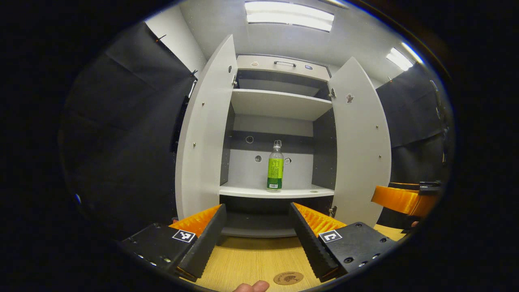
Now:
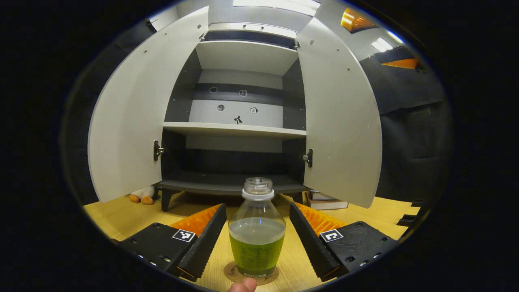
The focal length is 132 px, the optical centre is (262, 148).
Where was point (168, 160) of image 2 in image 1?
hidden
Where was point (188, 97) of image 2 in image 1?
[226, 147]
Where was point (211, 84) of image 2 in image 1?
[246, 133]
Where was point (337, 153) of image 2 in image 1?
[353, 214]
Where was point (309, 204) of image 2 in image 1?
hidden
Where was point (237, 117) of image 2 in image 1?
hidden
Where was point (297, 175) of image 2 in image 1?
hidden
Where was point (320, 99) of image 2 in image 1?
[350, 170]
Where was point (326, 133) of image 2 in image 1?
[349, 199]
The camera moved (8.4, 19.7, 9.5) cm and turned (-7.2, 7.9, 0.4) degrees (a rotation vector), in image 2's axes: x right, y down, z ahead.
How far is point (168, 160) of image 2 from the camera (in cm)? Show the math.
In image 1: hidden, so can't triangulate
Estimated depth: about 35.9 cm
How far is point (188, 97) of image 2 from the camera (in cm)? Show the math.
In image 1: (226, 147)
Lens distortion: too large to triangulate
Estimated depth: about 48.3 cm
